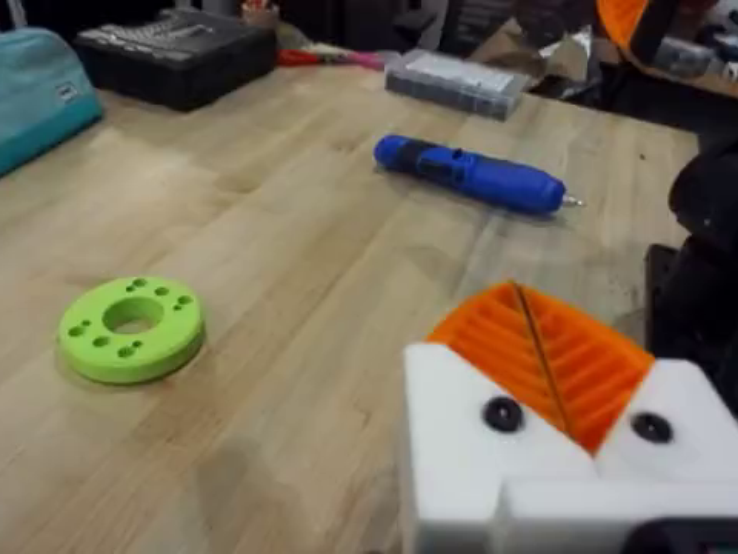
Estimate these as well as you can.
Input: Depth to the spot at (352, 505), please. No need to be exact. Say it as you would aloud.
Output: thirty centimetres
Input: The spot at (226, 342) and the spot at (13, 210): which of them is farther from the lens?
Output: the spot at (13, 210)
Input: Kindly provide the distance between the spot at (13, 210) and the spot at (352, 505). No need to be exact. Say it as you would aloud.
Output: forty centimetres
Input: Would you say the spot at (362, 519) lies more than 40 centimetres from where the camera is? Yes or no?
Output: no
